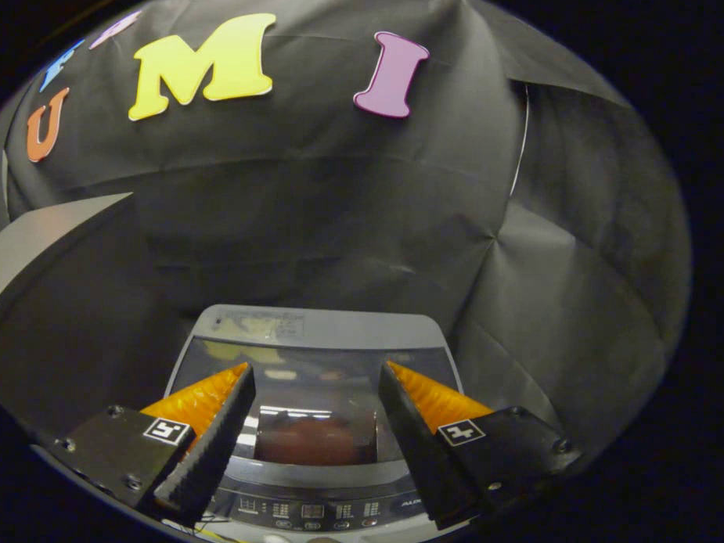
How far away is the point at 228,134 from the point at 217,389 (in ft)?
1.246

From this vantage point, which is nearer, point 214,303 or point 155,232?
point 155,232

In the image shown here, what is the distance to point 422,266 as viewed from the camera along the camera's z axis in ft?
1.697

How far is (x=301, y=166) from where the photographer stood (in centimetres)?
36.4

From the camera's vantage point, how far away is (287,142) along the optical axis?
325mm

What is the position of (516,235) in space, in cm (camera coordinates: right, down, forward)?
(32.0, -8.2, 43.6)

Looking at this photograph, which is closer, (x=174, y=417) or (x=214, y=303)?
(x=174, y=417)

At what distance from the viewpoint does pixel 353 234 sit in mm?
469

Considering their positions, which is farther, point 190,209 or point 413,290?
point 413,290

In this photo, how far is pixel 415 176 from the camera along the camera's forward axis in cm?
41.3

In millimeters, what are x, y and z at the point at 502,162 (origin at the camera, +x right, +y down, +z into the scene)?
(271, -226, 368)

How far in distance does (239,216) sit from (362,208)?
22.0 centimetres

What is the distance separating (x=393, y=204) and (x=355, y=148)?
13.7cm

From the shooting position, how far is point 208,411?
79 millimetres

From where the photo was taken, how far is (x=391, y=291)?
54.3 centimetres

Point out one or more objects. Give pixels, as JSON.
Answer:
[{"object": "curved control panel", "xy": [315, 512]}, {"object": "pale label", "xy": [261, 325]}, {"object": "flat grey panel", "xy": [25, 252]}, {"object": "panel something dull reddish-brown", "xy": [315, 440]}, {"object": "washing machine", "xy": [315, 331]}]

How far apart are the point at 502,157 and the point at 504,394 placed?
596mm

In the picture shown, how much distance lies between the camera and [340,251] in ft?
1.596
